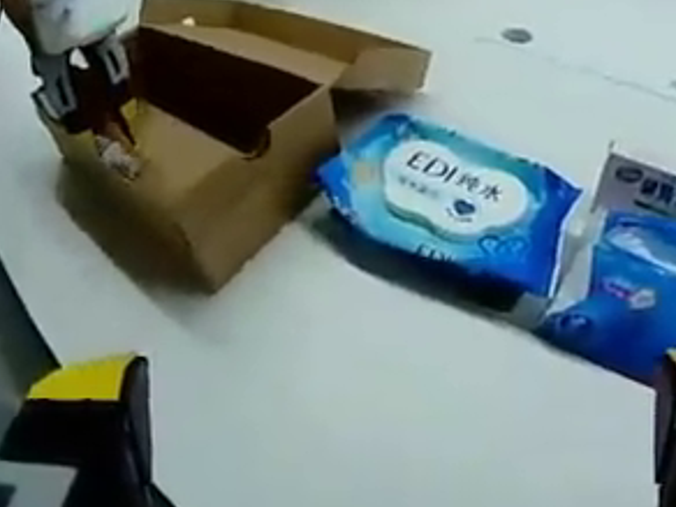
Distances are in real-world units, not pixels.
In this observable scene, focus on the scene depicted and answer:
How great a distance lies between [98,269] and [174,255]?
0.272 ft

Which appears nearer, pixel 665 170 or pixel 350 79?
pixel 665 170

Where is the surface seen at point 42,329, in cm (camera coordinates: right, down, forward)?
(-24.1, 7.4, 34.5)

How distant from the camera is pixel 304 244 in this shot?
0.374m

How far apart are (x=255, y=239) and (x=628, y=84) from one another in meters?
0.431

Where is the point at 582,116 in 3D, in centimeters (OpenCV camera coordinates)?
(24.1, -12.9, 42.5)

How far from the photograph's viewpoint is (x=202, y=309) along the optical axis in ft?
1.133

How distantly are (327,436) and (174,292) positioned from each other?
16.0cm

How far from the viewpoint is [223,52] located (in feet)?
1.348

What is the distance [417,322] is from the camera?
1.042ft

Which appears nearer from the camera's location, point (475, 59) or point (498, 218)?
point (498, 218)

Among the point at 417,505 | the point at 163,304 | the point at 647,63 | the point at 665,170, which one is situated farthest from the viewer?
the point at 647,63

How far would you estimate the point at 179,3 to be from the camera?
512 millimetres

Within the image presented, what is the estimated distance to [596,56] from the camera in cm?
49.0

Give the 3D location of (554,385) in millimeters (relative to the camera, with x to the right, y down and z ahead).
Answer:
(128, 86, 272)

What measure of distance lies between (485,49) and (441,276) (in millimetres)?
335

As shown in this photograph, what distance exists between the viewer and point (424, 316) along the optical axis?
1.051 ft

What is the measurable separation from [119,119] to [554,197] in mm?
399

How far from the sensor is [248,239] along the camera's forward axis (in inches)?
14.03

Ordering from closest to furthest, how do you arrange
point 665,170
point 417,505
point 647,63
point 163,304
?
point 417,505 < point 665,170 < point 163,304 < point 647,63

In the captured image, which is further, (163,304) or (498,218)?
(163,304)

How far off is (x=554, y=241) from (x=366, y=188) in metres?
0.138

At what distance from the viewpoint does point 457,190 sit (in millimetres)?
333
